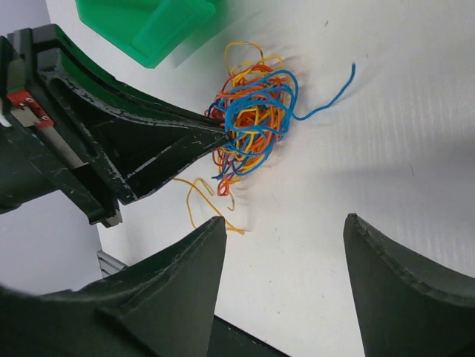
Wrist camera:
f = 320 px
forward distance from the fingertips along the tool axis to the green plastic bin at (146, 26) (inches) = 7.3
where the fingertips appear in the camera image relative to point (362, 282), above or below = above
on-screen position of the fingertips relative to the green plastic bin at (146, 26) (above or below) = below
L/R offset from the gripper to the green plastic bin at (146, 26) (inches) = left: 4.5
